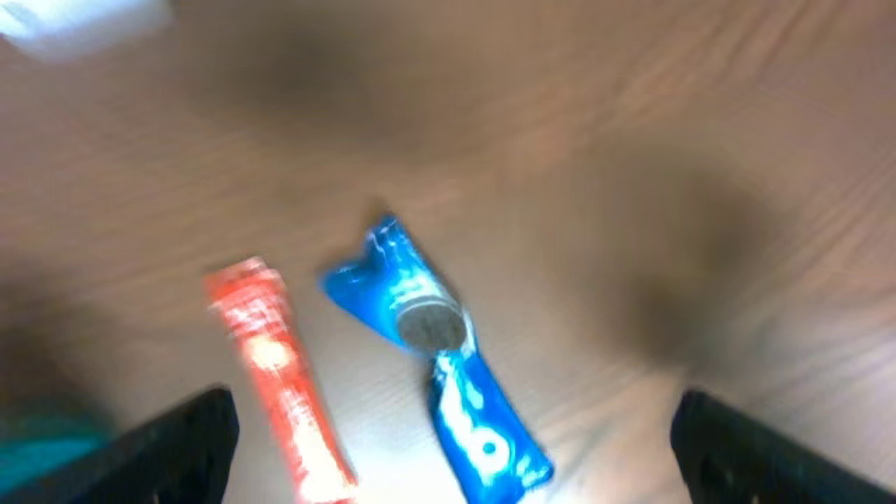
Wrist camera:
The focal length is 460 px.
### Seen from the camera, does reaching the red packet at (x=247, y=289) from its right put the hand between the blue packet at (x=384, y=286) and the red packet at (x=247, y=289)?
Yes

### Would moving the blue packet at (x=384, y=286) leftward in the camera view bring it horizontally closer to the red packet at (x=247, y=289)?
Yes

